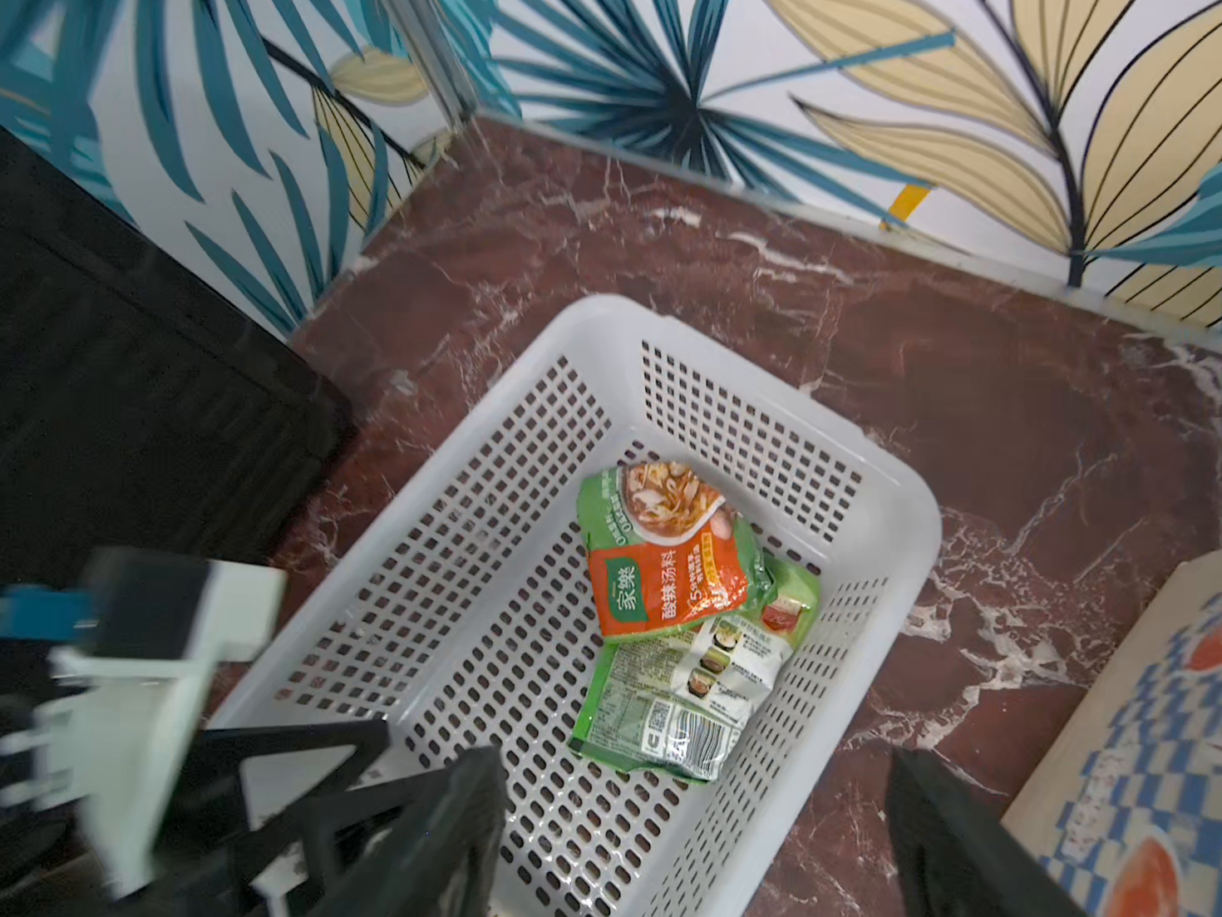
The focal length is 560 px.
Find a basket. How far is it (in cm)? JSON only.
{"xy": [441, 637], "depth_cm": 38.6}
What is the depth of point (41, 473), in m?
0.30
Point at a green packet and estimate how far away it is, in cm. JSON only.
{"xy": [680, 688], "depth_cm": 35.0}
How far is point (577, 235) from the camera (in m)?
0.54
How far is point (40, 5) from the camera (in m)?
0.37
